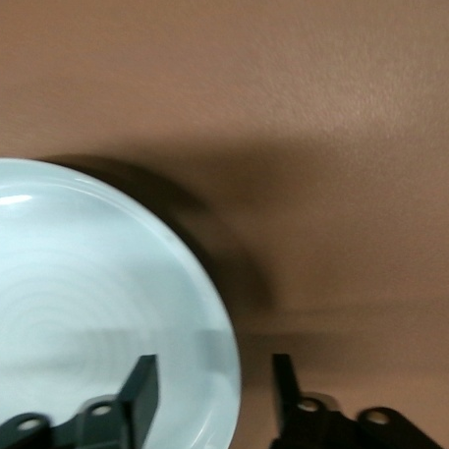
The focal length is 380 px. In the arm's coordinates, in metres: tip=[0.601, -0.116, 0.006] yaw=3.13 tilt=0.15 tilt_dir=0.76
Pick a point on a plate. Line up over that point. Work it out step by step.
Plate: pixel (56, 282)
Spot straight below the gripper: (216, 365)
Error right in the image ≈ -0.075 m
Error up in the image ≈ 0.035 m
Image right, in the arm's axes = (cos(yaw), sin(yaw)) = (cos(3.13), sin(3.13)) = (-1.000, 0.012)
Image up, in the arm's axes = (-sin(yaw), cos(yaw)) = (-0.012, -1.000)
Move = error right × image right + error up × image up = -0.075 × (-1.000, 0.012) + 0.035 × (-0.012, -1.000) = (0.075, -0.036) m
Target = tip + move = (0.601, -0.116) + (0.075, -0.036) = (0.676, -0.152) m
Distance to move = √(0.075² + (-0.036)²) = 0.083 m
Already lined up (within 0.02 m)? 0.083 ≥ 0.02, so no
